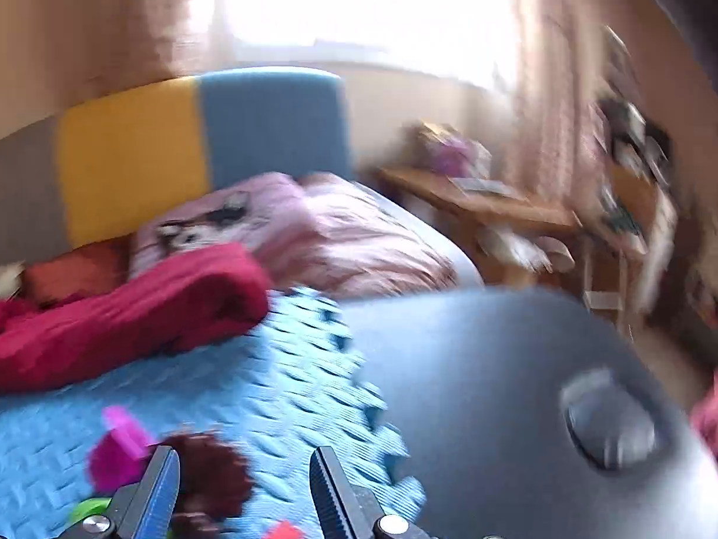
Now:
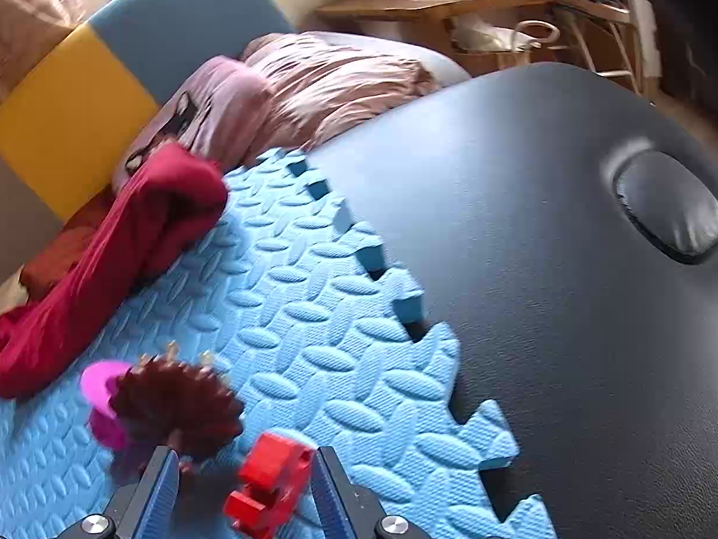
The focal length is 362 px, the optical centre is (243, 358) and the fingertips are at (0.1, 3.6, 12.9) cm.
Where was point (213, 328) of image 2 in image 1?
[226, 421]
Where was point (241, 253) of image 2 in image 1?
[264, 368]
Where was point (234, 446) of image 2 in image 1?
[231, 525]
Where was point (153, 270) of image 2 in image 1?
[180, 345]
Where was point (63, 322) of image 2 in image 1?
[77, 347]
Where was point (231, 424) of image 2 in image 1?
[237, 500]
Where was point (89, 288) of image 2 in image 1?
[122, 330]
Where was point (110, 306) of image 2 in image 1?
[128, 356]
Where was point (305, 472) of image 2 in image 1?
out of view
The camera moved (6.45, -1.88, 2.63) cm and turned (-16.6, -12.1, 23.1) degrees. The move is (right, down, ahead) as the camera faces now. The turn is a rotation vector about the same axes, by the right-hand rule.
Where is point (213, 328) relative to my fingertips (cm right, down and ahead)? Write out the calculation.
Same point in image 1: (226, 421)
Lens distortion: small
Corrected for the turn = (226, 421) rotated by (16.6, 12.1, -23.1) degrees = (307, 304)
Disparity in x = 307 - 213 = 94 px
Pixels from centre = 307 - 243 = 64 px
Depth = (focal length · move right - pixels from centre · move ahead) / disparity = (362 · 6.45 - 64 · 2.63) / 94 = (2334.9 - 168.32) / 94 = 2166.58 / 94 = 23.0 cm
Right of the camera = (x - centre x) · depth / focal length = (213 - 243) · 23.0 / 362 = -1.9 cm
Down from the camera = (y - centre y) · depth / focal length = (328 - 358) · 23.0 / 362 = -1.9 cm
Offset = (right, down, depth) - fingertips = (-1.9, -1.9, 23.0) - (0.1, 3.6, 12.9) = (-2.0, -5.5, 10.1) cm
Is that point where the fingertips would close? no
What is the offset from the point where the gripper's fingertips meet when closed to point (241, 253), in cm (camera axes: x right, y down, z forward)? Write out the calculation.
Same point in image 1: (264, 368)
Lens distortion: small
Corrected for the turn = (264, 368) rotated by (16.6, 12.1, -23.1) degrees = (324, 236)
Disparity in x = 324 - 241 = 83 px
Pixels from centre = 324 - 243 = 81 px
Depth = (focal length · move right - pixels from centre · move ahead) / disparity = (362 · 6.45 - 81 · 2.63) / 83 = (2334.9 - 213.03) / 83 = 2121.87 / 83 = 25.6 cm
Right of the camera ≈ -0.1 cm
Down from the camera ≈ -7.7 cm
Offset = (right, down, depth) - fingertips = (-0.1, -7.7, 25.6) - (0.1, 3.6, 12.9) = (-0.2, -11.3, 12.7) cm
Is that point where the fingertips would close? no
